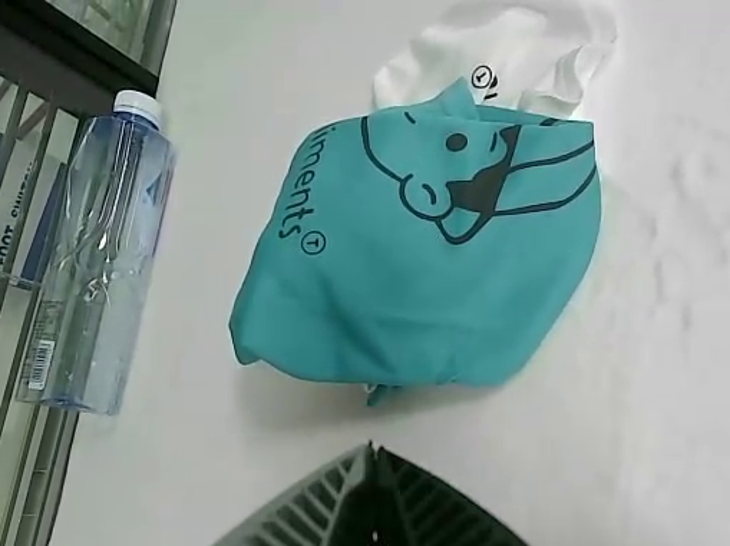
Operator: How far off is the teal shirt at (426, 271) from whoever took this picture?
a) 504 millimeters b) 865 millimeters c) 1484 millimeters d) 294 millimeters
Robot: d) 294 millimeters
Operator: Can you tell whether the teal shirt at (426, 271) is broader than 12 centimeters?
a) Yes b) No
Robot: a) Yes
